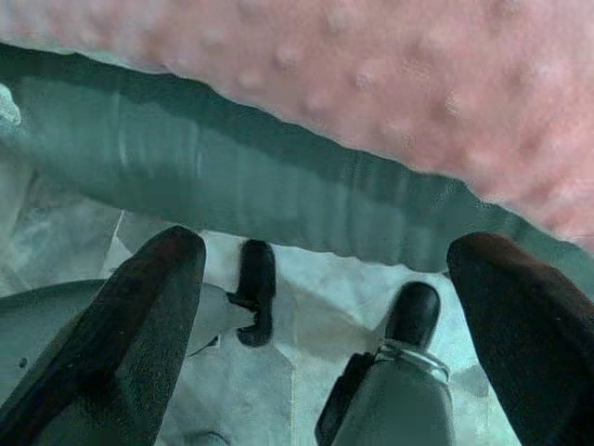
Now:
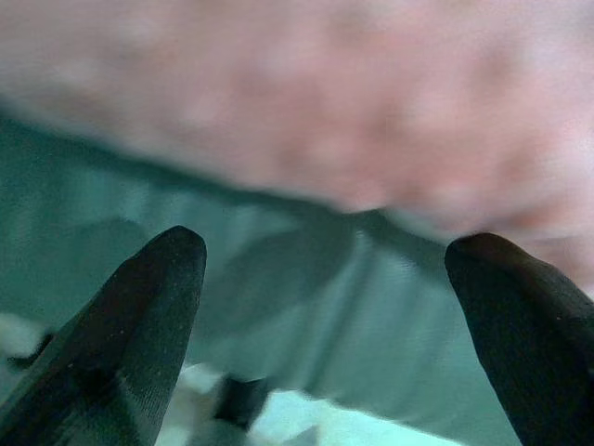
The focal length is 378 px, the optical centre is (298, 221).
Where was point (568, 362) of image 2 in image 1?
on the gripper
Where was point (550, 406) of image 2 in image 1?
on the gripper
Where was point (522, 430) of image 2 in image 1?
on the gripper
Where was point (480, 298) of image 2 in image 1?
on the gripper
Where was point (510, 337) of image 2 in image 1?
on the gripper
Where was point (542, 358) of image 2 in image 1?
on the gripper
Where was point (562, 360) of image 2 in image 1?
on the gripper
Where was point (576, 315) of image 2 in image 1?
on the gripper
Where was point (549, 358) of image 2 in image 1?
on the gripper
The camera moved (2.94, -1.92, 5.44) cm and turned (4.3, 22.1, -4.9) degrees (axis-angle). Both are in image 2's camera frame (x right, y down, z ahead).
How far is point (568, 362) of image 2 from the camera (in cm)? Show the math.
In image 1: it moves with the camera, so can't triangulate
Depth by eye ≈ 5.9 cm
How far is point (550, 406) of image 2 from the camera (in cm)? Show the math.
In image 1: it moves with the camera, so can't triangulate
Depth by eye ≈ 6.4 cm
